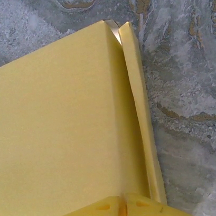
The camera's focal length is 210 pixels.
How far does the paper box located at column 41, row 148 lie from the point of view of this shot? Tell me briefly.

Around 0.123 m.

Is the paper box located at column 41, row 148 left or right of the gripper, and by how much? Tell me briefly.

0.049 m left, more or less.

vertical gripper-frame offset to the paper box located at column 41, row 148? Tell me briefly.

0.008 m up relative to the gripper axis.

